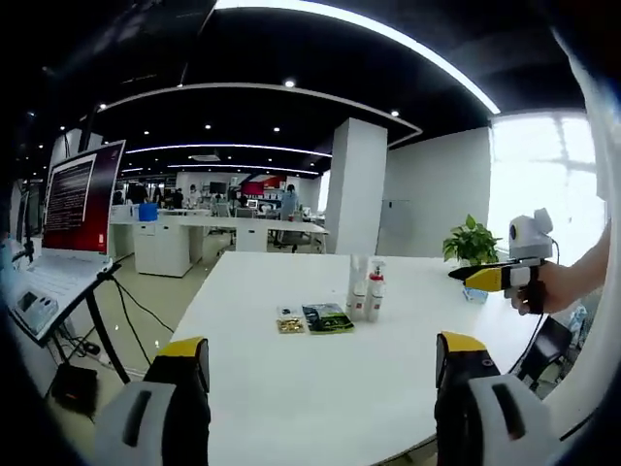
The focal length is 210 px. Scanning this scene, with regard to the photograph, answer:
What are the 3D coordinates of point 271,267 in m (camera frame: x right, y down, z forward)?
(-0.229, 0.098, 0.948)

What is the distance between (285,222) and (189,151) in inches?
160.85

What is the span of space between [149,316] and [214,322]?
64.32 inches

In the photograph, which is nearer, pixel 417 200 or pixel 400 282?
pixel 400 282

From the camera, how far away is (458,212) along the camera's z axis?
2.339 metres

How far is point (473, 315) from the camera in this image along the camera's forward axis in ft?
1.855

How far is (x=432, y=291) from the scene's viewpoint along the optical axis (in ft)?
2.630

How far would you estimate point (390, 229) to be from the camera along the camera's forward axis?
12.246 feet

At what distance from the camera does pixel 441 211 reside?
261.9cm

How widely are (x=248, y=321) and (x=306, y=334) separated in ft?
0.499

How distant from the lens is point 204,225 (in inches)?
89.99

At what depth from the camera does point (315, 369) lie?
0.347 metres

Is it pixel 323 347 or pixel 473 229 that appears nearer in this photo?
pixel 323 347

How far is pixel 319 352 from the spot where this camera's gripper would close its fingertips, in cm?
32.9

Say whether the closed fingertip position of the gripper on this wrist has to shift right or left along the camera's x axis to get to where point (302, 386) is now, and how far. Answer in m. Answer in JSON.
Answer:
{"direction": "left", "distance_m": 0.028}

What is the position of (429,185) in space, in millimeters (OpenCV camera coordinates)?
(1755, -973, 2852)

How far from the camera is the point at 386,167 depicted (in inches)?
153.45

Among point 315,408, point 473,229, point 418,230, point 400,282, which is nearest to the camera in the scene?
point 315,408

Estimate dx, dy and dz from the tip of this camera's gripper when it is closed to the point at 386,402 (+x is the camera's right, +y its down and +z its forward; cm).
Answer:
(11.6, 21.4, 13.7)

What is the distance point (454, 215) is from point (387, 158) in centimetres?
209.1

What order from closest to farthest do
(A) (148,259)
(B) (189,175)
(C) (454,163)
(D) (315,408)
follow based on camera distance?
(D) (315,408) → (A) (148,259) → (C) (454,163) → (B) (189,175)

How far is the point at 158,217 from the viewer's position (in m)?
2.425

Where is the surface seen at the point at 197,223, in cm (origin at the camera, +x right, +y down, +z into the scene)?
(-159.7, -29.9, 232.9)

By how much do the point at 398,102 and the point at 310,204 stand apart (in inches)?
154.31

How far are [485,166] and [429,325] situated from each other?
8.489 ft

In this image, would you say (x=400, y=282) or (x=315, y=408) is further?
(x=400, y=282)

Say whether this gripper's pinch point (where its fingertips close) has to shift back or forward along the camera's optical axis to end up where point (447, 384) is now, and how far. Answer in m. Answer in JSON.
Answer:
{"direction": "back", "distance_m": 0.067}
